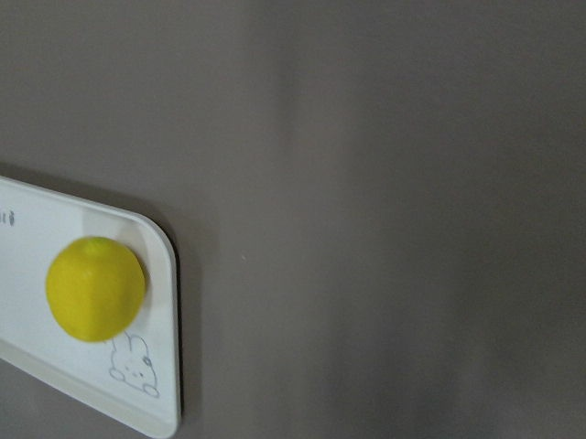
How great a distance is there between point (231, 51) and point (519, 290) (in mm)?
206

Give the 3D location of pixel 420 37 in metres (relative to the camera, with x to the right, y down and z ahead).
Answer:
(0.060, -0.087, 0.202)

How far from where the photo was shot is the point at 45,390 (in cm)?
47.0

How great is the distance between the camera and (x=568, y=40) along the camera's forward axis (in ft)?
0.586

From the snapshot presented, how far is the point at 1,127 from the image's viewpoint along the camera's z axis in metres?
0.359

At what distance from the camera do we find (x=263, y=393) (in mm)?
325

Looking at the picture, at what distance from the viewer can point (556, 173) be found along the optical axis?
196mm

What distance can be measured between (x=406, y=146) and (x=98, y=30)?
0.218m

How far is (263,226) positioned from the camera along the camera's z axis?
0.906ft

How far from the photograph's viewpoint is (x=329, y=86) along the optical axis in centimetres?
22.8

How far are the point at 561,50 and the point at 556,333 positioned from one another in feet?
0.454

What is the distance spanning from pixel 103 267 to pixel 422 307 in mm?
211

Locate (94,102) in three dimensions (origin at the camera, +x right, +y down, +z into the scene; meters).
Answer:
(-0.144, -0.083, 0.305)

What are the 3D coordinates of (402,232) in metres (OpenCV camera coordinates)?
(0.061, 0.008, 0.237)

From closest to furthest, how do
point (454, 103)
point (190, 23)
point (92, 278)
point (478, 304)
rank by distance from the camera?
point (454, 103) < point (478, 304) < point (190, 23) < point (92, 278)

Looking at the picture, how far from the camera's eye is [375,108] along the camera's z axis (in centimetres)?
22.2

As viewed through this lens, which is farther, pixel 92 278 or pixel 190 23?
pixel 92 278

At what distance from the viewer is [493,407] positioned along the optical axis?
0.808 ft

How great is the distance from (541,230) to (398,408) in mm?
147

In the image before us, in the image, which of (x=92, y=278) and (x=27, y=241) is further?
(x=27, y=241)

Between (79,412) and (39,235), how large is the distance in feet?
0.680

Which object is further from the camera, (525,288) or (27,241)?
(27,241)

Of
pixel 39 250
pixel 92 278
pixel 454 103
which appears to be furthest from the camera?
pixel 39 250
